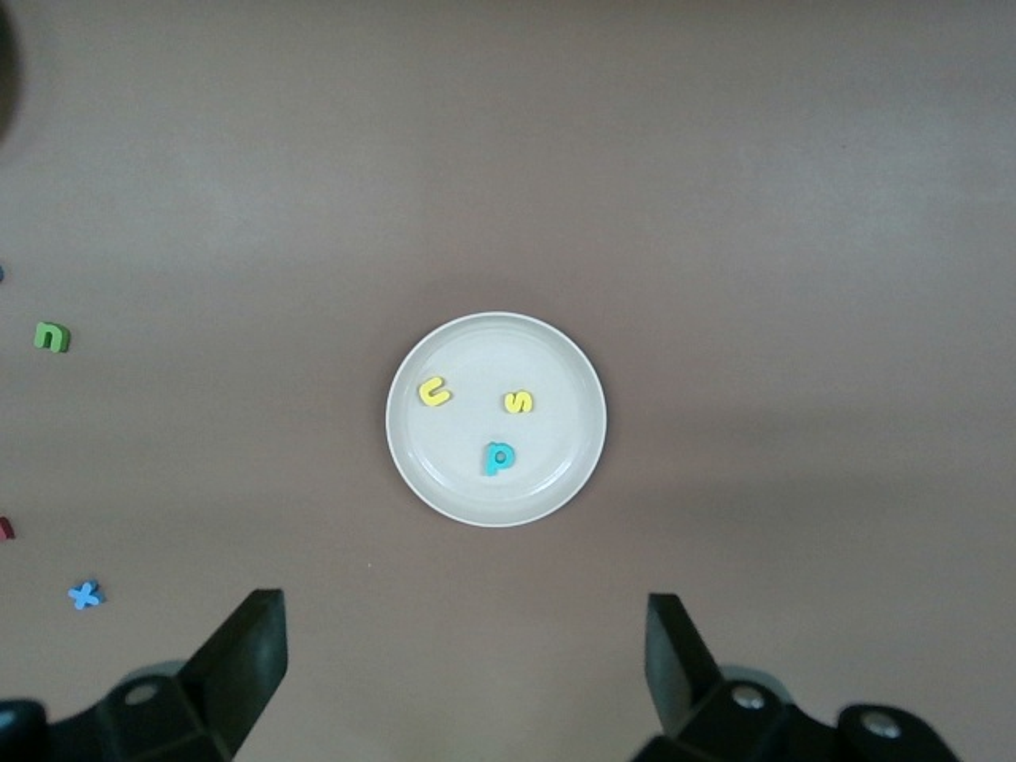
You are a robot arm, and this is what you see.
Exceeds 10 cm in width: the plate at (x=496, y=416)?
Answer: yep
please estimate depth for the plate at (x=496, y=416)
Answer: 22.4 in
